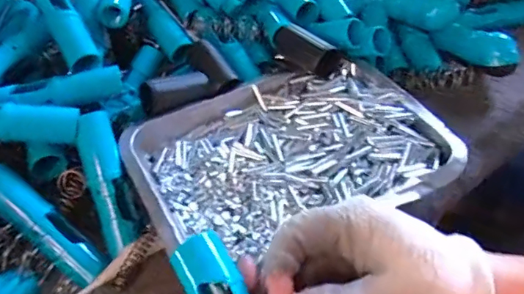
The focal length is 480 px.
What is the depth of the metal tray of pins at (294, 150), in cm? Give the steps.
Edges: (148, 215), (437, 117)
True size ≈ 26.1 cm
Size in pixels = √((437 - 148)² + (215 - 117)²) = 305 px
Depth = focal length · true size / size in pixels = 480 · 26.1 / 305 = 41.1 cm
